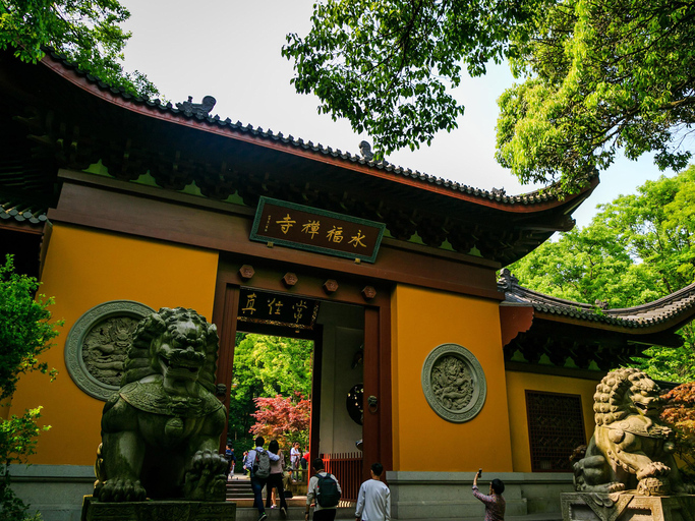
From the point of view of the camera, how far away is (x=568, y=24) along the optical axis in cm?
832

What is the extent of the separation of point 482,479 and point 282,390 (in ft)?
37.5

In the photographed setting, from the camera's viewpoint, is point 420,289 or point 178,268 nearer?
point 178,268

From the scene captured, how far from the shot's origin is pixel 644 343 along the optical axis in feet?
30.5

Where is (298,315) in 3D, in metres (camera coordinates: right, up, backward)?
(-0.98, -1.11, -9.91)

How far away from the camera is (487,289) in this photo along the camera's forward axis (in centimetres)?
815

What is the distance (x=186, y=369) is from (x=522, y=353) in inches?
277

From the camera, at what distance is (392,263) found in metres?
7.58

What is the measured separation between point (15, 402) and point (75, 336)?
2.59 feet

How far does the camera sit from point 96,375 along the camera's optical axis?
525 centimetres

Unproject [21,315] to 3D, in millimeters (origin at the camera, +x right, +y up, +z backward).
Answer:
(-2473, -421, -3801)

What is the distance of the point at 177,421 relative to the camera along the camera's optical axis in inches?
109

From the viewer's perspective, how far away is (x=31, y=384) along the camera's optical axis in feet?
16.3

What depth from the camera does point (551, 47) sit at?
8440 mm

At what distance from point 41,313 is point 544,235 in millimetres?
7524

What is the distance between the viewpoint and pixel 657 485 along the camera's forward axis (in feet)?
13.0

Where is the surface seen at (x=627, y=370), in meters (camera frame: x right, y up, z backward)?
(2.66, -1.05, -4.62)

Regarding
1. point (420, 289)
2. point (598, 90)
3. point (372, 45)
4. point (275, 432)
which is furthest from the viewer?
point (275, 432)

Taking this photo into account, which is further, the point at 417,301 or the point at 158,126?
the point at 417,301

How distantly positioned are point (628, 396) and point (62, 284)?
19.2 feet

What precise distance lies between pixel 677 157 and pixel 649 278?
7009 mm

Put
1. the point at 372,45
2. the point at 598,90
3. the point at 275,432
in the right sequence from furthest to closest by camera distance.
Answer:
the point at 275,432 > the point at 598,90 > the point at 372,45

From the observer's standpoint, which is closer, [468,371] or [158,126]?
[158,126]
